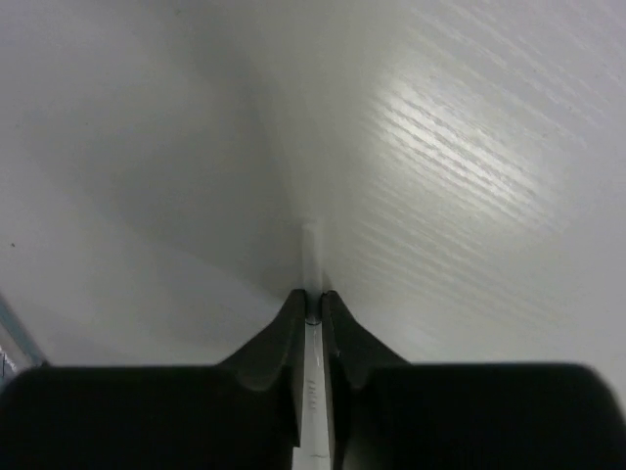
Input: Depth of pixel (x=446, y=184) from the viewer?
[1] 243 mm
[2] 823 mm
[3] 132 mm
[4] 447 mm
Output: [3] 132 mm
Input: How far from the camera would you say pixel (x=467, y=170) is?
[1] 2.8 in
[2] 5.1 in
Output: [2] 5.1 in
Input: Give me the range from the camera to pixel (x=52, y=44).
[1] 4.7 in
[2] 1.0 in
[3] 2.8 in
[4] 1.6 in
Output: [1] 4.7 in
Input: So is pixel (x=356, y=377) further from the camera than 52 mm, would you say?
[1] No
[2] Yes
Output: [2] Yes
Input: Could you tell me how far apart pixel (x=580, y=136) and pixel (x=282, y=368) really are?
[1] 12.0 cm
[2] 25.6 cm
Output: [1] 12.0 cm
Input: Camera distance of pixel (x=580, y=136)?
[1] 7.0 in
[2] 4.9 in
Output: [2] 4.9 in
